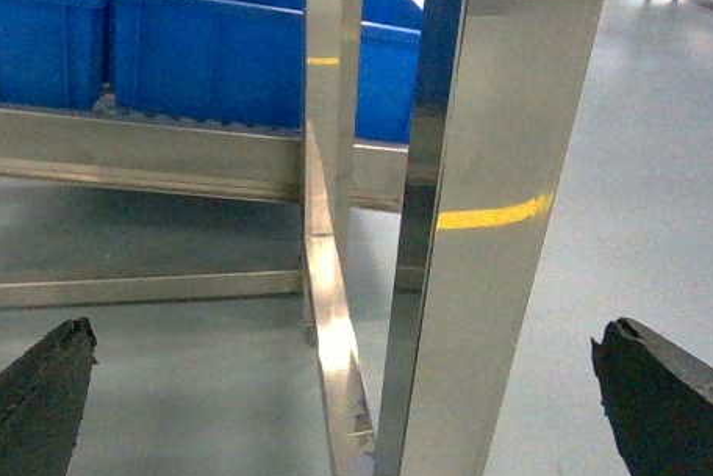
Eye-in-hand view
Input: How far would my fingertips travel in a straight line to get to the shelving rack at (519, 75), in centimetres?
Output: 11.1
